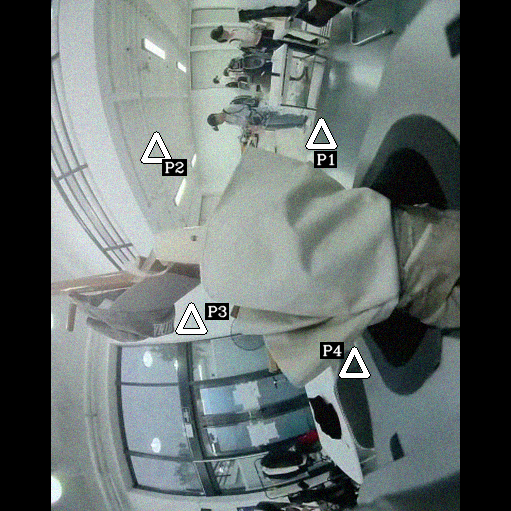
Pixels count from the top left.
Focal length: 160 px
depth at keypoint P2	8.8 feet.
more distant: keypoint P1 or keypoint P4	Keypoint P1.
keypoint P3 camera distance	11.1 feet.
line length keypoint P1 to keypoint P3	13.0 feet.
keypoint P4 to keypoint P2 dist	13.7 feet.
